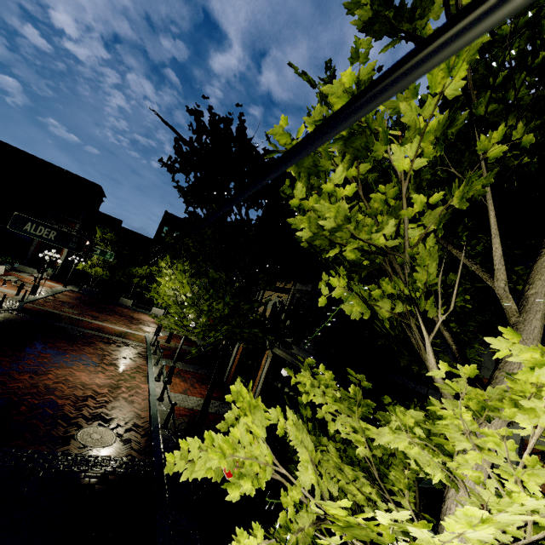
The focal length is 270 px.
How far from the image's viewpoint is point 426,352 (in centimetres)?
246

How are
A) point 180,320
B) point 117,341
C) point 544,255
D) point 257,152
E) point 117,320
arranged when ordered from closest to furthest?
point 544,255
point 180,320
point 257,152
point 117,341
point 117,320

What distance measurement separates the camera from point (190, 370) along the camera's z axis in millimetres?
15891

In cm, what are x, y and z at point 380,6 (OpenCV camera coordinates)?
(67, -165, 169)

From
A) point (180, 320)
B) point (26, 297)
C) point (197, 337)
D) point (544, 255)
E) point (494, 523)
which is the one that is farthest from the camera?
point (26, 297)

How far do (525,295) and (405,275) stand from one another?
1407mm

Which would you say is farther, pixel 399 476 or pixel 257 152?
pixel 257 152

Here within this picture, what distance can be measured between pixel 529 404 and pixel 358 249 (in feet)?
4.19

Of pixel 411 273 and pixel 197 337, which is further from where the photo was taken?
pixel 197 337

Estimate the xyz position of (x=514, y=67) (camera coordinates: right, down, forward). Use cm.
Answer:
(181, -153, 203)

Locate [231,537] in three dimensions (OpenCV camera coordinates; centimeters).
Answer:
(-87, 560, 575)

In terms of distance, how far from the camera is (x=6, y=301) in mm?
16688

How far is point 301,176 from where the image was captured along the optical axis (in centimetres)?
302

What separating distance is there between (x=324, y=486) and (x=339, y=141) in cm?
254

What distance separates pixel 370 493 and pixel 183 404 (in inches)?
367

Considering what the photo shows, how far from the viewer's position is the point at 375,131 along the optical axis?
1.39 meters

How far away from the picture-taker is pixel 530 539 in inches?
63.5

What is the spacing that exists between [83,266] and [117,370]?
21.8 m

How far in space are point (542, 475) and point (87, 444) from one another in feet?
29.9

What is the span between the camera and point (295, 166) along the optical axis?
1838 mm

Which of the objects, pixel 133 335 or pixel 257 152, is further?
pixel 133 335

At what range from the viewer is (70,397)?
902 cm

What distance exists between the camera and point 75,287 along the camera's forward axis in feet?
102
